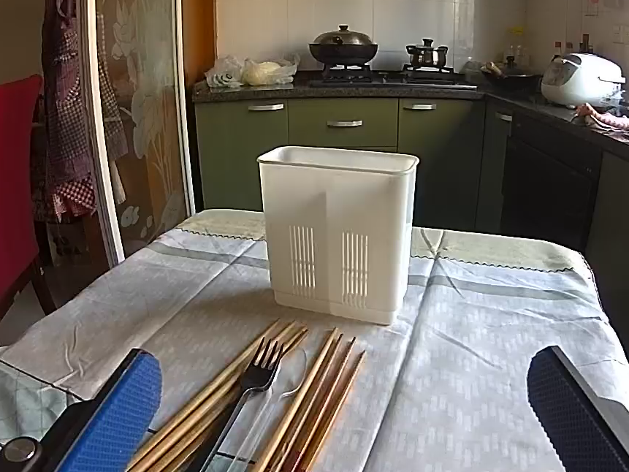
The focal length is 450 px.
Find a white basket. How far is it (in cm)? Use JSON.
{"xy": [340, 209], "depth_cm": 39.2}
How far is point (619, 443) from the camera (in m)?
0.07
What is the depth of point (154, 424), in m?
0.30
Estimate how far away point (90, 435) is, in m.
0.07
